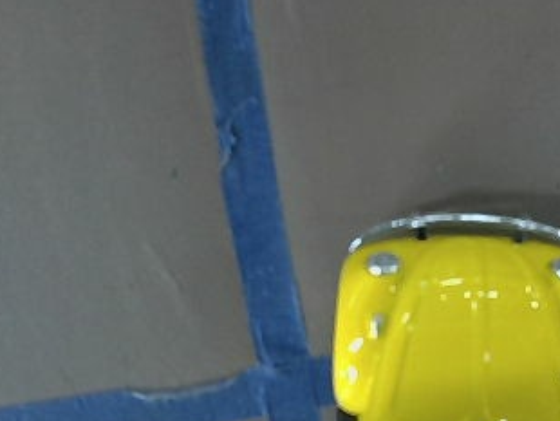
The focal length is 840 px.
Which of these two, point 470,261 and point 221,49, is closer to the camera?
point 470,261

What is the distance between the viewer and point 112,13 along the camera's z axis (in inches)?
6.49

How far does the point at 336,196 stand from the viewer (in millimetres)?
162

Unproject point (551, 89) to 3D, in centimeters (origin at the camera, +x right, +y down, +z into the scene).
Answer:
(5.2, -2.3, 15.7)

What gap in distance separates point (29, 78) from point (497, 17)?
89 millimetres

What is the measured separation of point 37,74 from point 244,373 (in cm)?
6.9

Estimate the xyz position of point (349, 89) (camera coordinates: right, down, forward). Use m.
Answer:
(0.013, -0.023, 0.161)

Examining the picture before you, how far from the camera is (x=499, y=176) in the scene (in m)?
0.158

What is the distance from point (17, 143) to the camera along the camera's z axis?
0.168 metres

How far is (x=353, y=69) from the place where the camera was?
0.161 metres

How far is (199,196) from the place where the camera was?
0.541ft

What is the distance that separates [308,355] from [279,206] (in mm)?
30

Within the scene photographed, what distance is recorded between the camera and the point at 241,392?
0.545 feet

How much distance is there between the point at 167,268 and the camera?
166 mm

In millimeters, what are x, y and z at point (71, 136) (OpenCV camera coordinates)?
(-39, -14, 167)

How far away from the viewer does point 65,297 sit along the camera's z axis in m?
0.169

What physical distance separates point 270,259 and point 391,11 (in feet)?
0.173

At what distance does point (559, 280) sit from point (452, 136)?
0.131 ft

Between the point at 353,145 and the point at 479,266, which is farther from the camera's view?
the point at 353,145

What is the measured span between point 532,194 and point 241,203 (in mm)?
56

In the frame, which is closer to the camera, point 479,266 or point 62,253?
point 479,266
